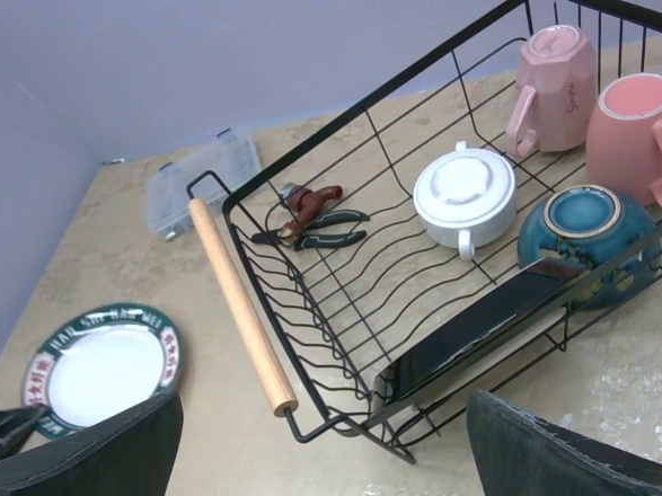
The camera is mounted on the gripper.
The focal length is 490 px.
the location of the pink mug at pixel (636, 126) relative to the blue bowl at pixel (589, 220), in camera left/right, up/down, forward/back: 3.8 cm right, 7.9 cm up and 0.5 cm back
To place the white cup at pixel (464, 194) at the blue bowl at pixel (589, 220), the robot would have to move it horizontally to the right in the image.
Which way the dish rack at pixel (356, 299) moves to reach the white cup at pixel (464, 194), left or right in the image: right.
